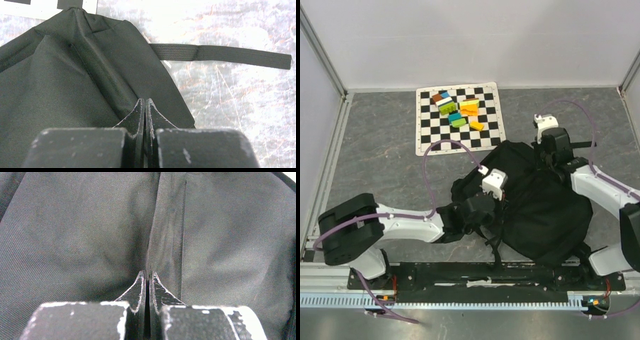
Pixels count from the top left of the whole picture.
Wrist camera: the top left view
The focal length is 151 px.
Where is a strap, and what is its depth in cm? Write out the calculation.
Pixel: (223, 56)
Endpoints: (152, 50), (290, 60)
Size in the image = √((290 − 152)² + (60 − 50)²) = 138 px
True size ≈ 23.2 cm
Distance from the camera = focal length × true size ÷ size in the image = 151 × 23.2 ÷ 138 = 25.4 cm
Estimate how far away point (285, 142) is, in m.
0.249
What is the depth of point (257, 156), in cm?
24.5
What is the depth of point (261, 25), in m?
0.248
